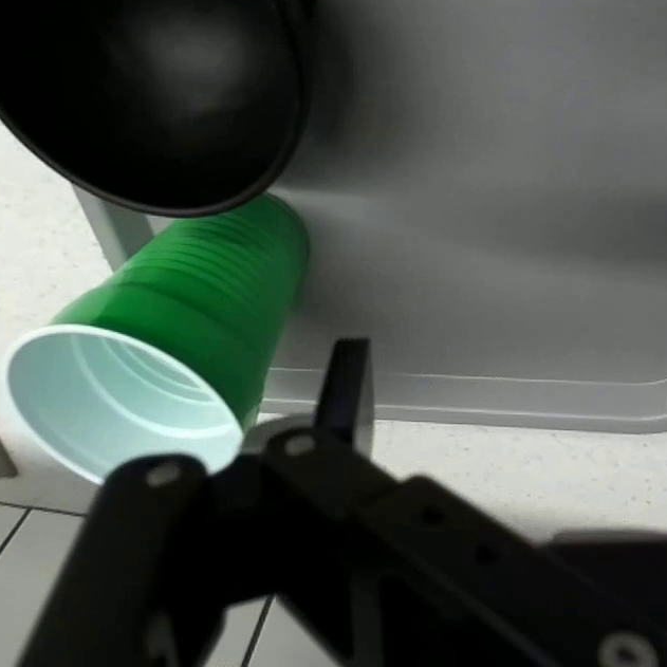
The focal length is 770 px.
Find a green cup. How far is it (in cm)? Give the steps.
Pixel: (134, 377)
Edges: (52, 455), (305, 264)
Apparent size = √((305 − 52)² + (455 − 264)²) = 317 px
Physical size ≈ 12.7 cm
Depth = focal length × physical size ÷ apparent size = 770 × 12.7 ÷ 317 = 30.8 cm
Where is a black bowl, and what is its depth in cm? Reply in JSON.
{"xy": [129, 13], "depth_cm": 28.2}
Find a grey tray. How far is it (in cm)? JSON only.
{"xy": [538, 184], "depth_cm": 32.1}
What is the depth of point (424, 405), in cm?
40.2
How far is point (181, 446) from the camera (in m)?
0.317
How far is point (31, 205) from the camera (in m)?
0.387
